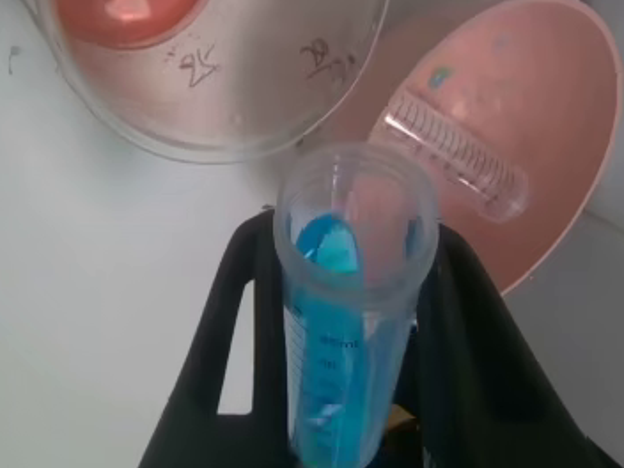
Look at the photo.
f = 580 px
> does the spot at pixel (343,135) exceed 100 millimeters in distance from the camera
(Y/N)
Y
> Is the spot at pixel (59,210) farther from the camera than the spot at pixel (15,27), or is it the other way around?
the spot at pixel (59,210)
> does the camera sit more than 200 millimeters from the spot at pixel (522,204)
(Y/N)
Y
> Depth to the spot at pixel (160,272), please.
275 millimeters
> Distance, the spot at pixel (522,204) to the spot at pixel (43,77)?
232 millimeters
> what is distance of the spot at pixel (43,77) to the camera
209 millimeters
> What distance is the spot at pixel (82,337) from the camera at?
271 millimeters
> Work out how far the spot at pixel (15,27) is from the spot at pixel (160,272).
122 millimeters
